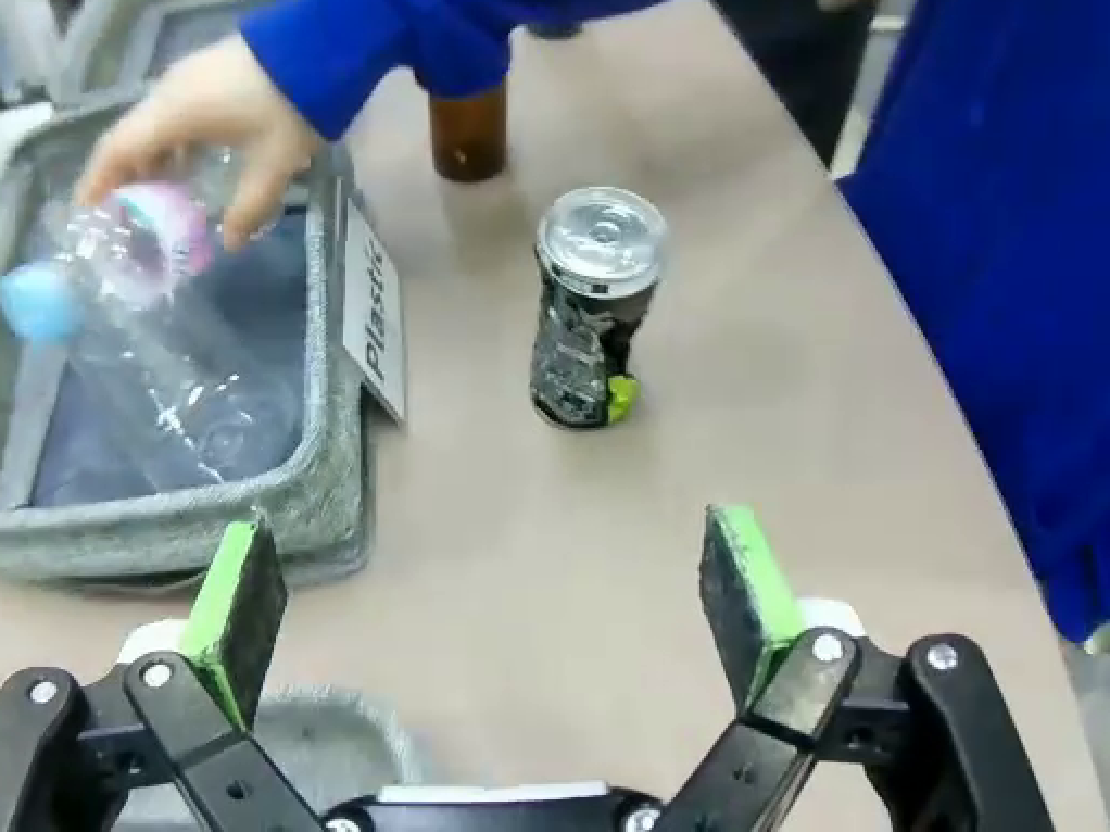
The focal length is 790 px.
**Question:** How wide must the gripper open to fit around the black can?
**Answer:** Approximately 4.7 centimetres

